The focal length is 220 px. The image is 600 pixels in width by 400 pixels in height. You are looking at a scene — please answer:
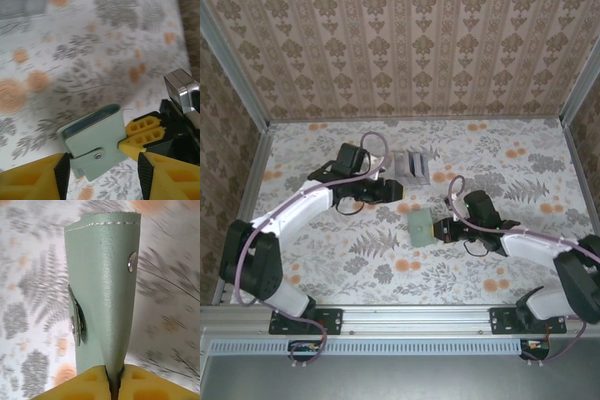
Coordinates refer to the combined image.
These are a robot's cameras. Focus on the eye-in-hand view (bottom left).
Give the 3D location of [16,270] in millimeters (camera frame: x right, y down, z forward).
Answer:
(-122, -44, 332)

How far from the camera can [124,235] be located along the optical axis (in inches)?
2.67

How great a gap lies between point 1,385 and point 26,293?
0.423ft

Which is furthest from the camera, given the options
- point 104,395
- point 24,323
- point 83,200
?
point 24,323

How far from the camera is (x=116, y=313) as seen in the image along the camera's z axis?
7.4cm

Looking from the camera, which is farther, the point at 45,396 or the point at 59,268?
the point at 59,268

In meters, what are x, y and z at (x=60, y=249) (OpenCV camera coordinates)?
(-0.047, -0.060, 0.262)

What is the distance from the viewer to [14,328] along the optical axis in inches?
12.13

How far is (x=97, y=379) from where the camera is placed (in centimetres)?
7.9

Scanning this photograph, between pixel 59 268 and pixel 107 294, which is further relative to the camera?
pixel 59 268

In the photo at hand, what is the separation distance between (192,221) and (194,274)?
39 millimetres

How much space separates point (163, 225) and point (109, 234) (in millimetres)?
118

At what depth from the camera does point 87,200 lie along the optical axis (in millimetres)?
240

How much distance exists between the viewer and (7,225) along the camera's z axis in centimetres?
38.4

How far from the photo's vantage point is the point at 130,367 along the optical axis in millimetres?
87

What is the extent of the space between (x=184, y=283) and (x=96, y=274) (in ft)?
0.318

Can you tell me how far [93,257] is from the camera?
7.6cm

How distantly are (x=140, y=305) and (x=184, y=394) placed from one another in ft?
0.360

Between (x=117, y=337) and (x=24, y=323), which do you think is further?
(x=24, y=323)

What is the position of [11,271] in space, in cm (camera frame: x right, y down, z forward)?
(-13.4, -4.3, 34.4)

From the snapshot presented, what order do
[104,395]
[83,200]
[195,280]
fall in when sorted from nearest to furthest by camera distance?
[104,395], [195,280], [83,200]

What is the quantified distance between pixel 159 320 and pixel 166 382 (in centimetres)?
9.0

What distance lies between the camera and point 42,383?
0.246 metres
